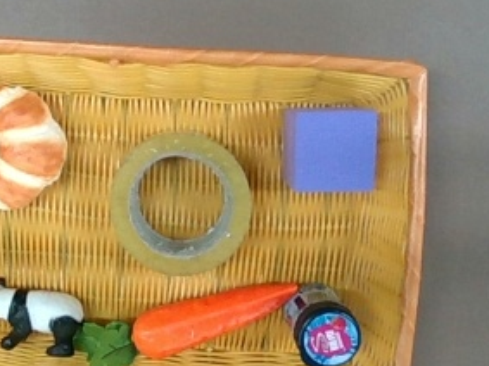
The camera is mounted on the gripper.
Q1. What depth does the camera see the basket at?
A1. The camera is 55.8 centimeters from the basket.

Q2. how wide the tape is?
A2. 10.9 centimeters, roughly.

